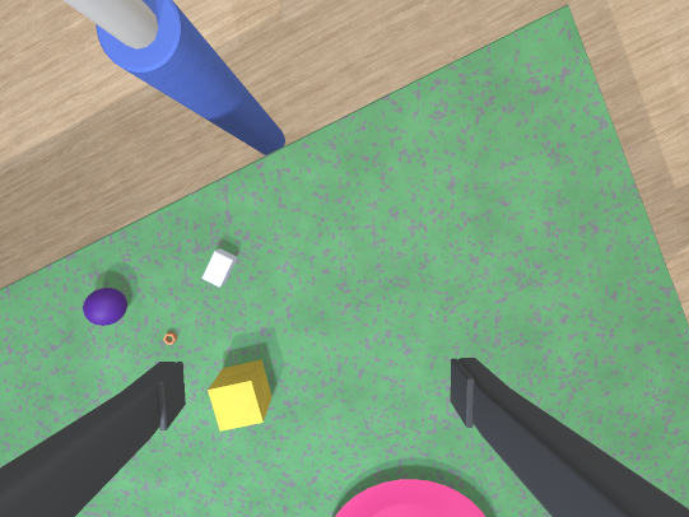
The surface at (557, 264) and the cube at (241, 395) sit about 37.8 centimetres from each other.
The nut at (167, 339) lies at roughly 40.8 centimetres from the camera.
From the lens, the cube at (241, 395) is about 37.1 centimetres away.
